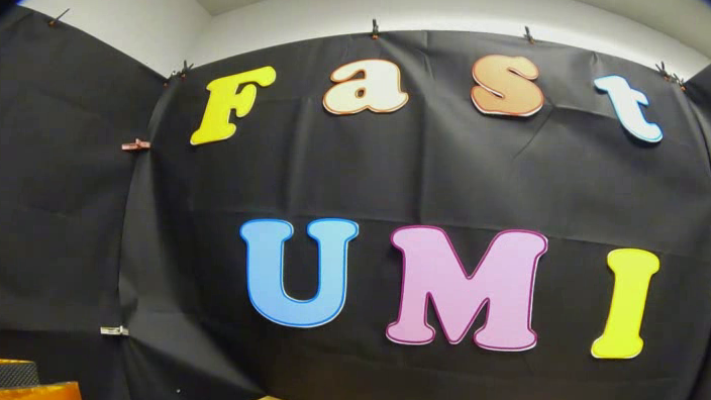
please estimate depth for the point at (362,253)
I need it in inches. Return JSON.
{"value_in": 31.9}
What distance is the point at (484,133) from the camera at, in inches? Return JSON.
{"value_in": 31.7}
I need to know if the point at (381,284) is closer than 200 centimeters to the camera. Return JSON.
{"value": true}
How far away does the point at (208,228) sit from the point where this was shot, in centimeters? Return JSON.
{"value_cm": 97.0}
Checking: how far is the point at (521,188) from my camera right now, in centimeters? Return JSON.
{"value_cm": 73.1}
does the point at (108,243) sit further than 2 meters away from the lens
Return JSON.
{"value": false}
